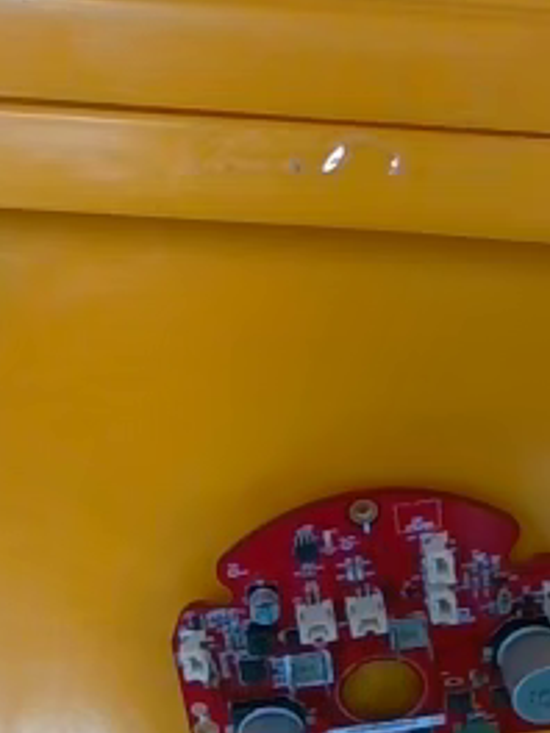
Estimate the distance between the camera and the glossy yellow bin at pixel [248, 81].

15.9 centimeters

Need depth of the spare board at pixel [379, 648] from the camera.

24.8 centimeters

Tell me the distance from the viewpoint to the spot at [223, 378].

23.9 centimeters

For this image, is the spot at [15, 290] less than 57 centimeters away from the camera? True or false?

true

